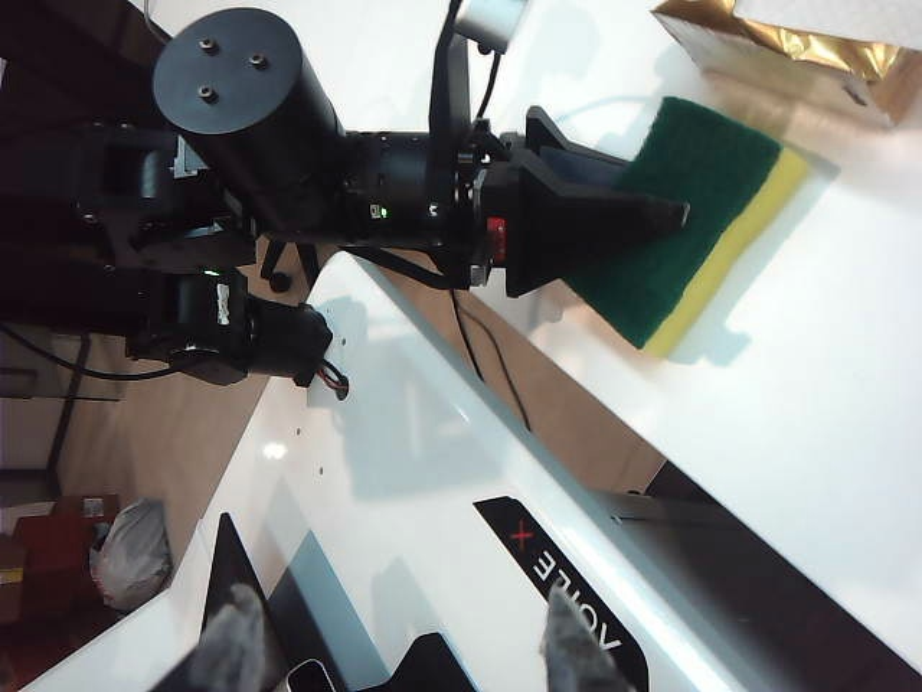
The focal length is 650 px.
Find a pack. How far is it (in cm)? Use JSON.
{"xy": [778, 42], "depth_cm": 23.8}
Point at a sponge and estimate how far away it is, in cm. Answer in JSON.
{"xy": [708, 216], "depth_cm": 28.1}
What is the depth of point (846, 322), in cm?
26.2
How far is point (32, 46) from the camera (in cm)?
137.9
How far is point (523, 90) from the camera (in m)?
0.41
